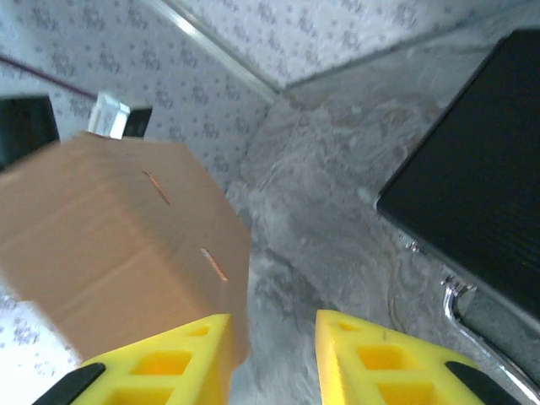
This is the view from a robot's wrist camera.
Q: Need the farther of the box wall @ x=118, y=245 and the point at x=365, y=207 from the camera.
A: It would be the point at x=365, y=207.
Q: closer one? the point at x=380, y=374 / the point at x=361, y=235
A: The point at x=380, y=374, I think.
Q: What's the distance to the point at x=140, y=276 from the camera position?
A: Roughly 10.9cm.
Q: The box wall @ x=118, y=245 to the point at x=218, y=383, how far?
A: About 5.9cm.
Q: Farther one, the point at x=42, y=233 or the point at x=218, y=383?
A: The point at x=42, y=233 sits farther back.
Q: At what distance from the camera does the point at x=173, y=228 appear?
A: About 13.2cm.
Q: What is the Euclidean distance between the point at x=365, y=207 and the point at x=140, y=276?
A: Estimated: 35.4cm.
